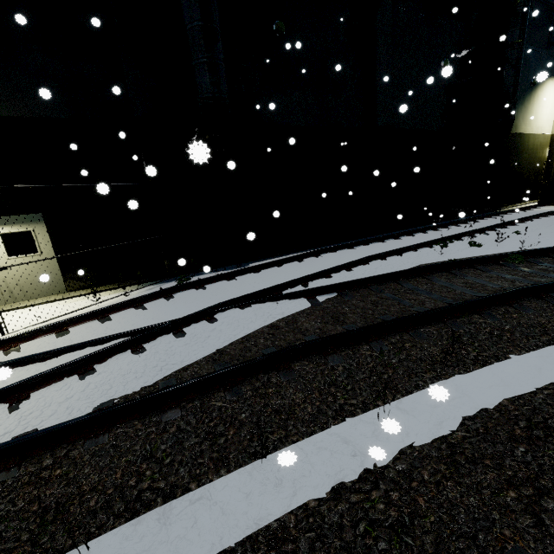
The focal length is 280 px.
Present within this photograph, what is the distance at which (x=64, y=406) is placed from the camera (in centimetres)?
337

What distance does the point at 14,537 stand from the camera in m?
2.15

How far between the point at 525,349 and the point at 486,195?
18.9 m

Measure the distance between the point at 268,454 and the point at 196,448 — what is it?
723 millimetres

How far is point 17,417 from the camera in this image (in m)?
3.23

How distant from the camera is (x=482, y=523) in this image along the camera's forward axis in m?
1.92

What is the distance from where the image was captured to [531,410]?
9.44ft

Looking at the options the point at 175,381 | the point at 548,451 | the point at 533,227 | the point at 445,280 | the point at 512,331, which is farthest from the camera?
the point at 533,227

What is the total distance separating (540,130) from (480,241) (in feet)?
62.0

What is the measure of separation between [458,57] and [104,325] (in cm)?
2088

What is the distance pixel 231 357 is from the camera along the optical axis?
13.7 ft

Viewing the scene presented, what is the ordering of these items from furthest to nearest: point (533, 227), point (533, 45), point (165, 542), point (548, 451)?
point (533, 45)
point (533, 227)
point (548, 451)
point (165, 542)

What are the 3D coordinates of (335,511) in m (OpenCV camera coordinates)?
(0.45, 1.82, 2.15)

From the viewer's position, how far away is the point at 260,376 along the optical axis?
12.0 ft

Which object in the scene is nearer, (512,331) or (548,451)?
(548,451)

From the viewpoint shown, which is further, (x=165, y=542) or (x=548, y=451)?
(x=548, y=451)

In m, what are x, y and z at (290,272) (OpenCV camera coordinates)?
(0.39, -0.14, 8.11)

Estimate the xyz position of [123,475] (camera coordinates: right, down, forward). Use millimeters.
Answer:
(-1415, 1829, 2551)

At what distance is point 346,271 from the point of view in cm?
765

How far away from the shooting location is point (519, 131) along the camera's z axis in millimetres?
19609

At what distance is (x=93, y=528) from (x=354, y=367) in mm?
3030

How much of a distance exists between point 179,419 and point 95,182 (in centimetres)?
837

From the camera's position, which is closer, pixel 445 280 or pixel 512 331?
pixel 512 331
